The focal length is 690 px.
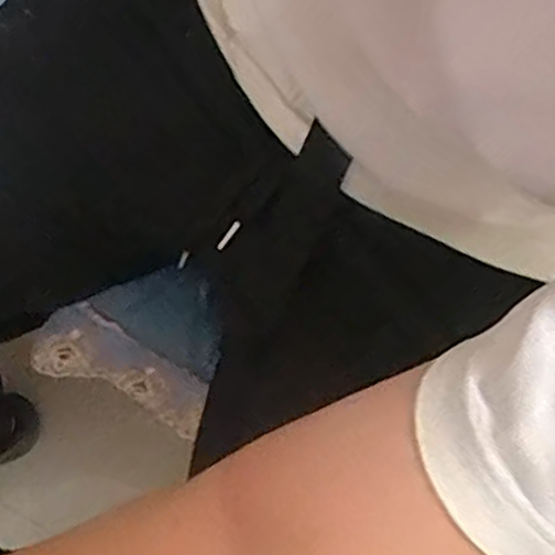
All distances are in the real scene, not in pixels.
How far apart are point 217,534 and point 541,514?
0.433 feet

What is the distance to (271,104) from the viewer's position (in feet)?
1.419

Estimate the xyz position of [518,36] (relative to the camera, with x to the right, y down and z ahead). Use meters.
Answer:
(0.064, -0.067, 0.215)

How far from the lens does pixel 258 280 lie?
21.09 inches

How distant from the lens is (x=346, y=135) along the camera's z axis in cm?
42.5

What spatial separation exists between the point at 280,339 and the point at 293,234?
0.080m

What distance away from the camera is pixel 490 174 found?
1.327ft

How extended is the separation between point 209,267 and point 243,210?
0.166ft

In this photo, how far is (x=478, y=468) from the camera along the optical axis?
9.09 inches

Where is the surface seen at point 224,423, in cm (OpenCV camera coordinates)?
(-4.2, 10.7, 50.8)

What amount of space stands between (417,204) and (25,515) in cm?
67.0

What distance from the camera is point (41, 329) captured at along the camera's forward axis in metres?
0.557

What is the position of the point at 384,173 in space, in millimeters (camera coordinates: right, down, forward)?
(56, -59, 419)

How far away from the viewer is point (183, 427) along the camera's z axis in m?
0.658

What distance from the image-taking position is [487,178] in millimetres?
405

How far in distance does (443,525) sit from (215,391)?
280 mm

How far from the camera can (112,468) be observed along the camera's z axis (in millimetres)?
862
